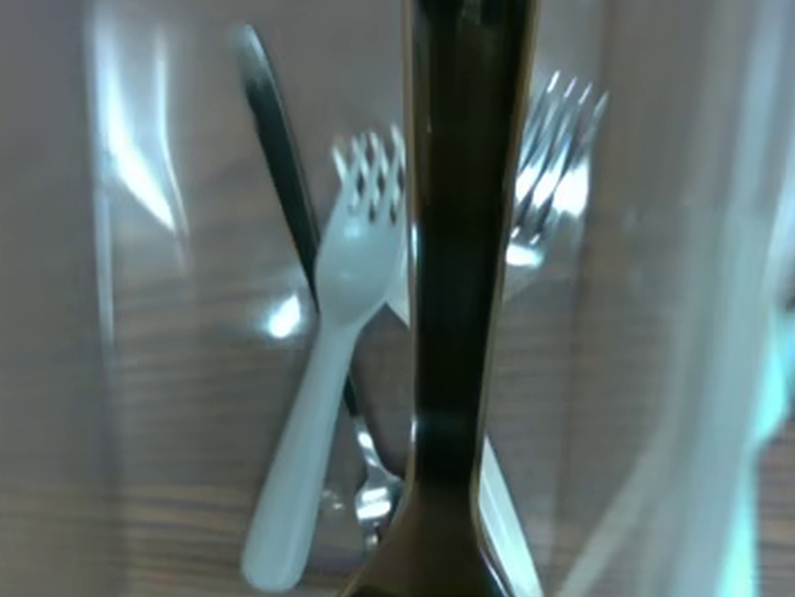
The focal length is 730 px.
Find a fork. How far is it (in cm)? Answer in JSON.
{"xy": [363, 246], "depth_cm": 24.2}
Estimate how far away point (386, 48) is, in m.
0.226
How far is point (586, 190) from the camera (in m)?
0.234
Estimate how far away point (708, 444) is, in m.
0.251
